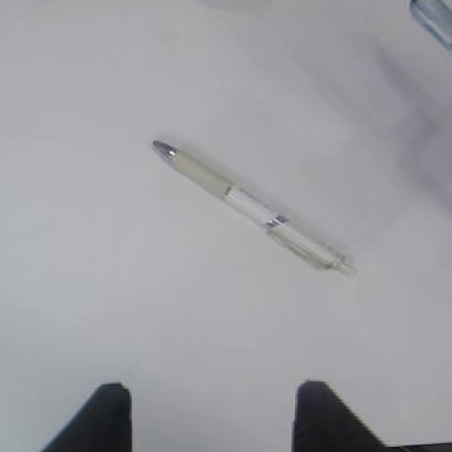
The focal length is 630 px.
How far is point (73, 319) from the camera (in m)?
0.369
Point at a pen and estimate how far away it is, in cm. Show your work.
Position in the image: (282, 231)
Edges: (153, 145), (350, 275)
Apparent size = √((350 - 153)² + (275 - 145)²) = 236 px
Physical size ≈ 14.7 cm
Depth = focal length × physical size / apparent size = 630 × 14.7 / 236 = 39.2 cm
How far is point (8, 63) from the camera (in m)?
0.380
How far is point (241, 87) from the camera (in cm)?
39.9
